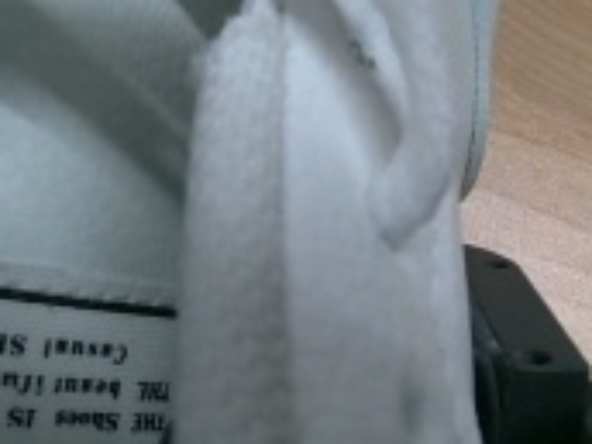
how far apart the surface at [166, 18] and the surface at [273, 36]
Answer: 17 mm
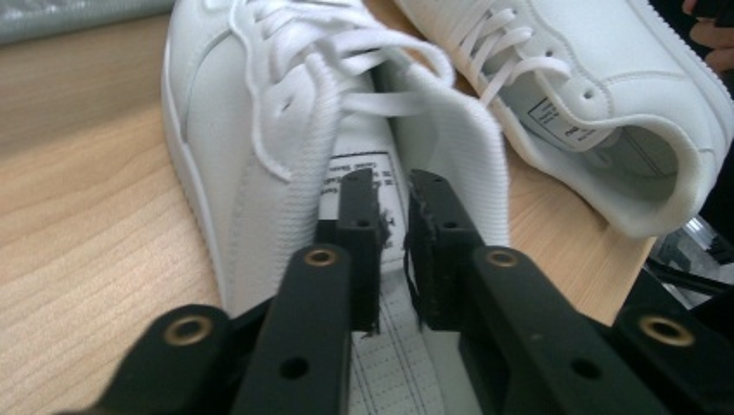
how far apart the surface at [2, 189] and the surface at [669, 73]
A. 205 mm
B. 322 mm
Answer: B
